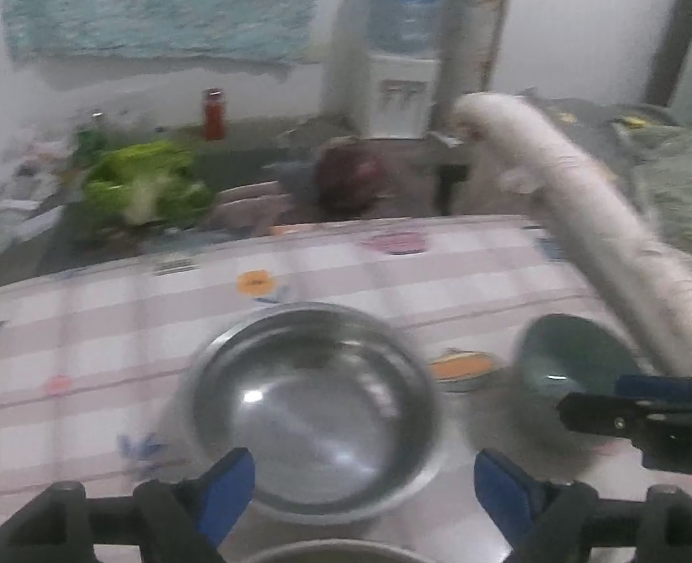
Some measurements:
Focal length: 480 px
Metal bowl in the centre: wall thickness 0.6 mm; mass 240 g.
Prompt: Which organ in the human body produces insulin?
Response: The pancreas

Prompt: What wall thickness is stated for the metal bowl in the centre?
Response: 0.6 mm

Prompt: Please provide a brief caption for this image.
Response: Robot gripper above a kitchen table

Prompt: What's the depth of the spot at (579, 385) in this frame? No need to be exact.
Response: Approx. 36 cm

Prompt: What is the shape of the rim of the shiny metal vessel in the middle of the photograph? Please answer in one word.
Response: Round

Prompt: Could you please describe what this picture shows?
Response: A gripper with blue pads reaches over a table holding bowls, while a leafy green vegetable and a water dispenser are visible in the background.

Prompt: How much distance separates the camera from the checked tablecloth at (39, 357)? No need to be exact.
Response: Approx. 35 cm

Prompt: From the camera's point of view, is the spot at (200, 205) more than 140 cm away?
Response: Nope

